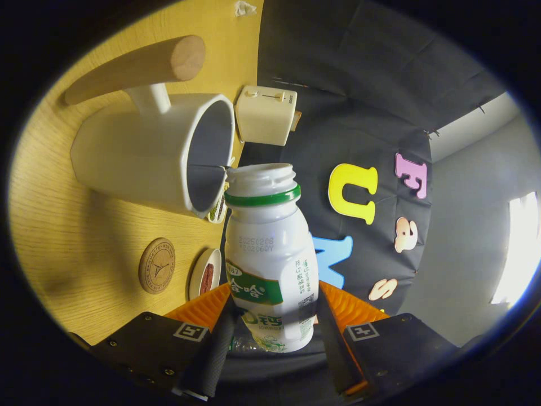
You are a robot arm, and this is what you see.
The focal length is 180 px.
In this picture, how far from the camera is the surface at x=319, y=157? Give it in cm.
It's about 100.8 centimeters away.
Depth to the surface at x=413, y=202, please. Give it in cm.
About 104.2 centimeters.
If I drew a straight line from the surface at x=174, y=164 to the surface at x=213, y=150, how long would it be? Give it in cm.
It comes to 8.1 centimeters.
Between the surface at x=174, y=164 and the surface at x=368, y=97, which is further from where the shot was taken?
The surface at x=368, y=97 is the farther one.
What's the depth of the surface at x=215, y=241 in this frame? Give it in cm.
Maybe 62.6 centimeters.
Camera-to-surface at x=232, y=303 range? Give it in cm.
It's roughly 10.8 centimeters from the lens.
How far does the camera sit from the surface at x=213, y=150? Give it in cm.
Roughly 14.7 centimeters from the viewpoint.
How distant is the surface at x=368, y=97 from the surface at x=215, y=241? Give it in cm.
approx 144.9 centimeters
